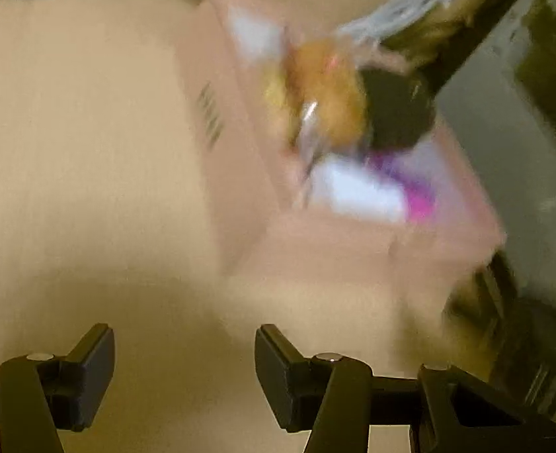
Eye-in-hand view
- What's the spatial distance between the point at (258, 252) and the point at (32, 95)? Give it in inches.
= 6.3
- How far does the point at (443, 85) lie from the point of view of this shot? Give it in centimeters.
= 45.6
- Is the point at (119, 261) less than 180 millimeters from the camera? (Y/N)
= N
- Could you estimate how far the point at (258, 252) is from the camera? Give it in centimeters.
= 25.0
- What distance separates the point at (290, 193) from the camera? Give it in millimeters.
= 230
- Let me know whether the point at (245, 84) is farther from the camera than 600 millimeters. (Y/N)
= N
